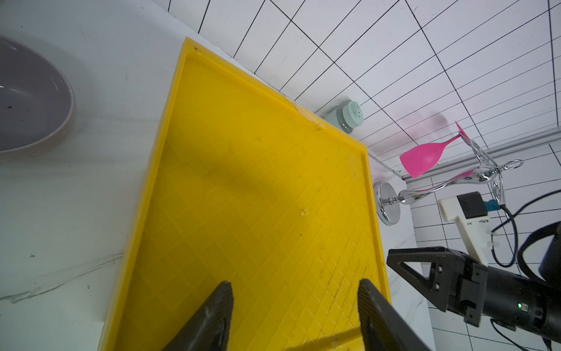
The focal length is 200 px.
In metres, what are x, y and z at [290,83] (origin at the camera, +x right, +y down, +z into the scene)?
(0.029, -0.224, 0.515)

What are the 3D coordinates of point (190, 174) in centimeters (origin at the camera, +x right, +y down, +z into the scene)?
(-4.7, 0.0, 10.7)

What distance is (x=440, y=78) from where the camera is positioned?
464mm

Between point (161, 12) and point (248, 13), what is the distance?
0.157 meters

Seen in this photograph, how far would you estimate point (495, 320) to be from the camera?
0.223 metres

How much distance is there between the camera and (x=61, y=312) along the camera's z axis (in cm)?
21.1

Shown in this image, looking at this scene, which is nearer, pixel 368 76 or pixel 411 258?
pixel 411 258

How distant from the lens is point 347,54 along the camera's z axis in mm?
438

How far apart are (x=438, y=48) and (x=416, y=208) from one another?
2.121 ft

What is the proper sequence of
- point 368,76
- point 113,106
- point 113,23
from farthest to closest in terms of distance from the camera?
1. point 368,76
2. point 113,23
3. point 113,106

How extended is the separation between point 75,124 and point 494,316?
0.554 m

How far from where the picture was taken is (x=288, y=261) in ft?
0.423

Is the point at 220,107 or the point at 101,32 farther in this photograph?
the point at 101,32

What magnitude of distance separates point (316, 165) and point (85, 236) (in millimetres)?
271

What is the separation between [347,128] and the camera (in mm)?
542

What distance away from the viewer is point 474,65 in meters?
0.430

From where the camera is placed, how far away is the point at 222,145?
0.405 feet

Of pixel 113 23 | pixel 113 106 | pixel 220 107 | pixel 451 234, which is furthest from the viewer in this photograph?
pixel 451 234

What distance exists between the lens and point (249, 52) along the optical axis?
0.453 meters

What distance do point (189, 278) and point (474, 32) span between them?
603mm

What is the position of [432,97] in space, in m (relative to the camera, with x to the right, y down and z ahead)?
(0.411, -0.199, 0.511)

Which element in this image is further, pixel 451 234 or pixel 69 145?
pixel 451 234

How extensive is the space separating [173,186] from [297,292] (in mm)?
95
